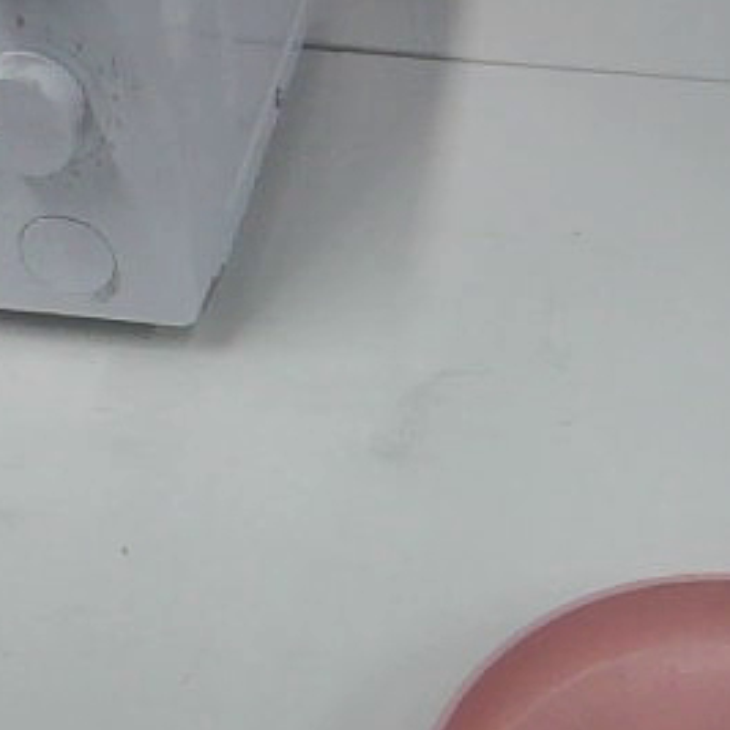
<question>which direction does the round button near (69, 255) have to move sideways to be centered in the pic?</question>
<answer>Right</answer>
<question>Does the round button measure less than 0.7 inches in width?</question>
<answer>No</answer>
